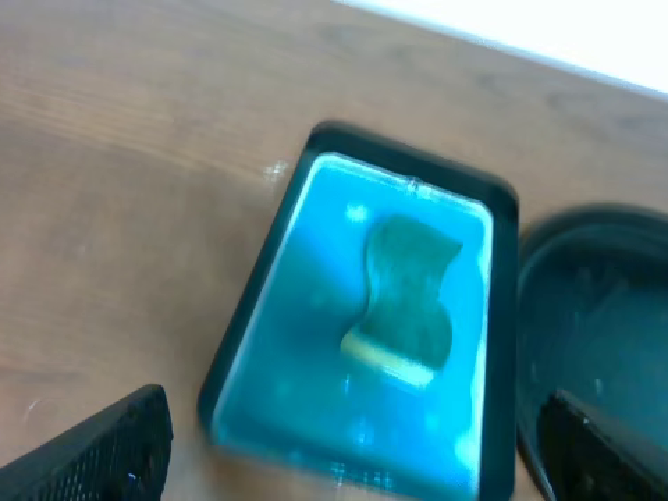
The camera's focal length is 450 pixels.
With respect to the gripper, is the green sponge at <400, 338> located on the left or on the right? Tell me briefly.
The lateral correction needed for the green sponge at <400, 338> is to the right.

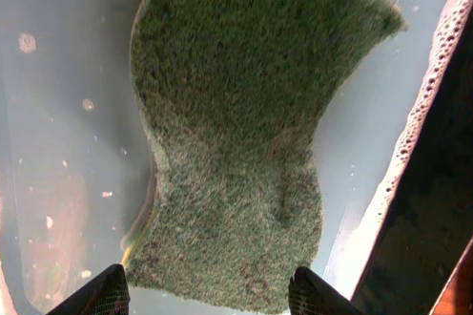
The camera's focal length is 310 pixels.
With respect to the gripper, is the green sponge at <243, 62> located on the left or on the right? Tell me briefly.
The lateral correction needed for the green sponge at <243, 62> is to the right.

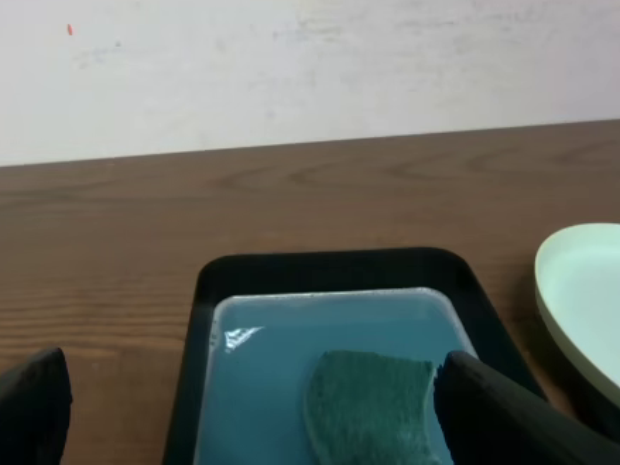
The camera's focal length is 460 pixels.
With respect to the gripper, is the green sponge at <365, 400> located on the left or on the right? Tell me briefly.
The lateral correction needed for the green sponge at <365, 400> is to the right.

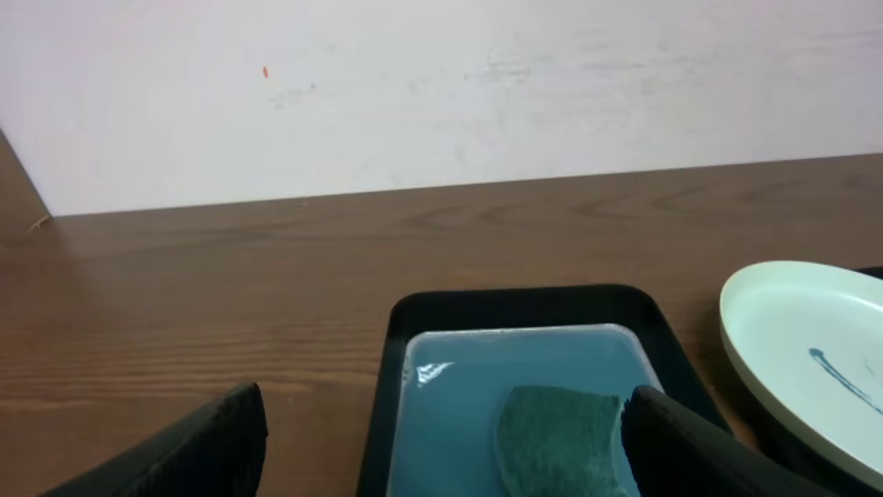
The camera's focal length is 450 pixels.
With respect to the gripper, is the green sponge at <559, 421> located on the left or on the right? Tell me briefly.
The lateral correction needed for the green sponge at <559, 421> is to the right.

